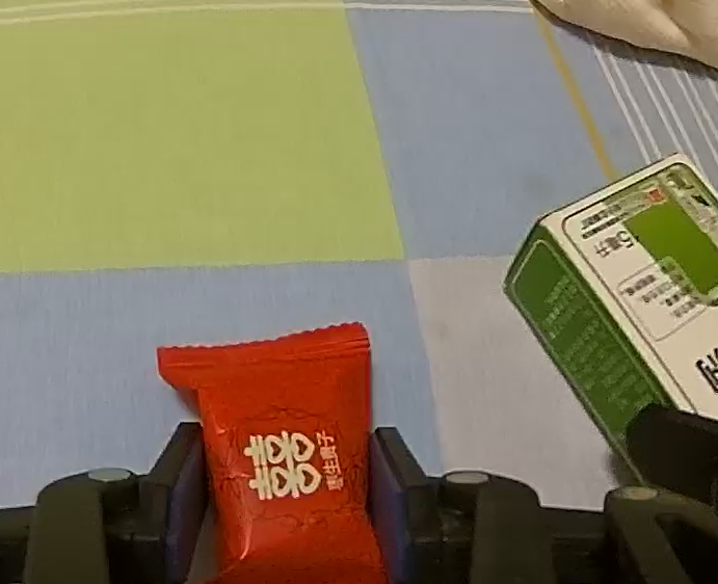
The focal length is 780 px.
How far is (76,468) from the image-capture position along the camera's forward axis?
16.4 cm

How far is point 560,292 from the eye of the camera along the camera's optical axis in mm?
178

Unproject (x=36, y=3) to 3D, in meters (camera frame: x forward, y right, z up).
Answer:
(0.231, -0.107, 0.096)

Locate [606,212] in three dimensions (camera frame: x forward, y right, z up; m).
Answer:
(0.179, 0.059, 0.018)

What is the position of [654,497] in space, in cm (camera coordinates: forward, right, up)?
(9.9, 4.1, -2.8)

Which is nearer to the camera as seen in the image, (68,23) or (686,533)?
(686,533)

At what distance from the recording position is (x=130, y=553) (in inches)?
3.99

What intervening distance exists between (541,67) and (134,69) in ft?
0.429

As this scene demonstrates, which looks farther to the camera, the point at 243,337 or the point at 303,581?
the point at 243,337

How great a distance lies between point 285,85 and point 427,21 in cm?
5.8

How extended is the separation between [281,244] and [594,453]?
9.6 centimetres

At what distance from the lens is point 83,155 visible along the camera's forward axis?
0.671 feet

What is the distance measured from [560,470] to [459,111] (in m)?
0.111

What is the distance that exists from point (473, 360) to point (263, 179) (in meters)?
0.074

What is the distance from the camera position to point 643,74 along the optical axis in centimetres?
25.0

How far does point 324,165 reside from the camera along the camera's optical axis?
21.3cm

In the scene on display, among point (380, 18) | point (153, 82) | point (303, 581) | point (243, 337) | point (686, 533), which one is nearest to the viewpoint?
point (686, 533)

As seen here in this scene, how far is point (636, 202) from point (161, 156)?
127 millimetres

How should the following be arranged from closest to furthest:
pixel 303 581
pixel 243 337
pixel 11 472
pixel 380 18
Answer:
pixel 303 581, pixel 11 472, pixel 243 337, pixel 380 18

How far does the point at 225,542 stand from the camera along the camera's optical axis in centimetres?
13.9

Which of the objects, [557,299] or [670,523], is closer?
[670,523]

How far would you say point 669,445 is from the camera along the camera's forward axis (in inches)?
5.90

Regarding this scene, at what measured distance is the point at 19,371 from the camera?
0.566 ft
